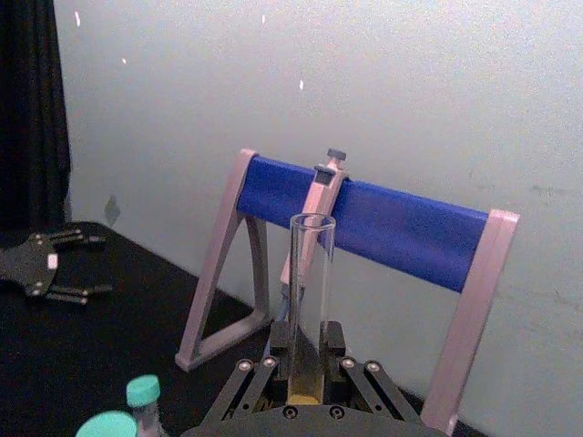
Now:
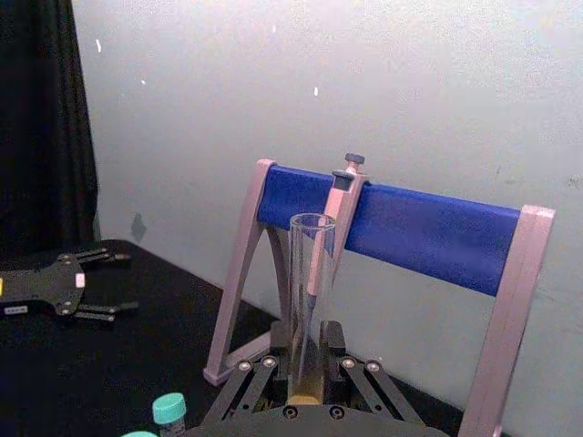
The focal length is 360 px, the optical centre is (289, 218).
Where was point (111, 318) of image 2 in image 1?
[84, 300]
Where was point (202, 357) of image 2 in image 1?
[175, 343]
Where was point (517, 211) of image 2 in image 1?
[486, 214]
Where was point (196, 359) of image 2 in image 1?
[168, 344]
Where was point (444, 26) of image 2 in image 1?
[429, 32]
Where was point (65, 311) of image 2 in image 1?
[35, 292]
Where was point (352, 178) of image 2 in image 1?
[333, 174]
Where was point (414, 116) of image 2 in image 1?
[396, 116]
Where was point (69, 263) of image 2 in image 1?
[41, 243]
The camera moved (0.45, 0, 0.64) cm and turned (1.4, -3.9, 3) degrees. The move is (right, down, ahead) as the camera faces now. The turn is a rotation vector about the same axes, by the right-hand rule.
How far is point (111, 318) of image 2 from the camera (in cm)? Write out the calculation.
Match in image 1: (84, 300)
Lens distortion: small
Corrected for the turn = (84, 300) rotated by (-1.4, 3.9, -3) degrees = (119, 316)
Parallax in x = 119 - 111 = 8 px, too small to triangulate
Estimated depth ≈ 36.5 cm
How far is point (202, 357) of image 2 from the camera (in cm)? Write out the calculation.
Match in image 1: (175, 343)
Lens distortion: small
Corrected for the turn = (175, 343) rotated by (-1.4, 3.9, -3) degrees = (207, 356)
Parallax in x = 207 - 202 = 5 px, too small to triangulate
Estimated depth ≈ 48.8 cm
